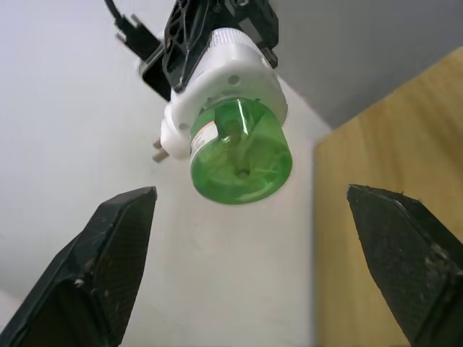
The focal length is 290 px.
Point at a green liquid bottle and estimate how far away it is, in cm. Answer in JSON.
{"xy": [240, 155], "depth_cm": 12.8}
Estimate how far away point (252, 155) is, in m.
0.129
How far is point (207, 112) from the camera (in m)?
0.138
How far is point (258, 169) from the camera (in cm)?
13.5
